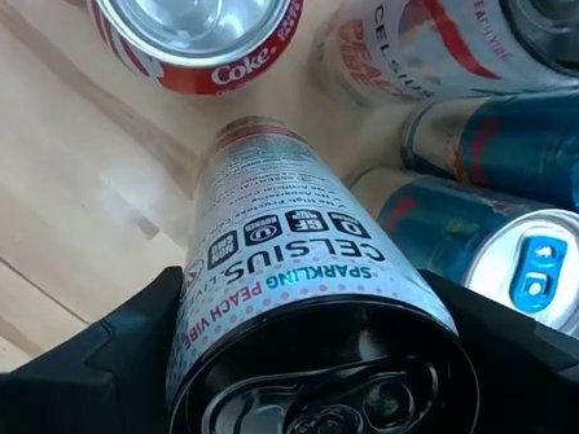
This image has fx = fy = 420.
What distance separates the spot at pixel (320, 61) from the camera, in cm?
Roughly 22.4 centimetres.
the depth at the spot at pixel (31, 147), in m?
Roughly 0.263 metres.
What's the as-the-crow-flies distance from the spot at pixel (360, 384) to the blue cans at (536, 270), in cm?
Roughly 8.8 centimetres.
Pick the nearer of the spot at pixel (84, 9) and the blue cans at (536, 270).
The blue cans at (536, 270).
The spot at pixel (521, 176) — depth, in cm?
Roughly 15.3 centimetres.
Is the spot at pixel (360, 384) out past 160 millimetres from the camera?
Nope.
